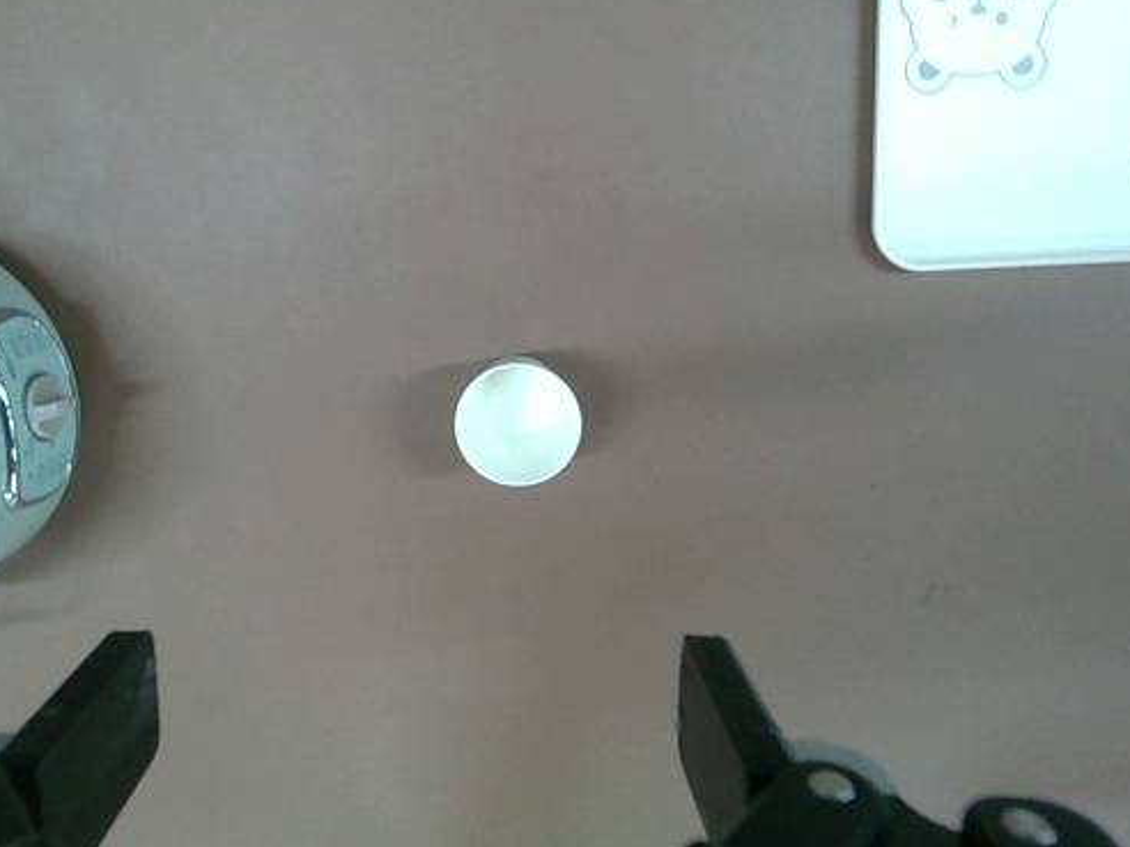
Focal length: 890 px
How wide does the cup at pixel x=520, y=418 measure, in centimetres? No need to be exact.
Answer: Somewhere near 8 cm.
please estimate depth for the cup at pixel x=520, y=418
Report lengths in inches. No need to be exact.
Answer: 22 in.
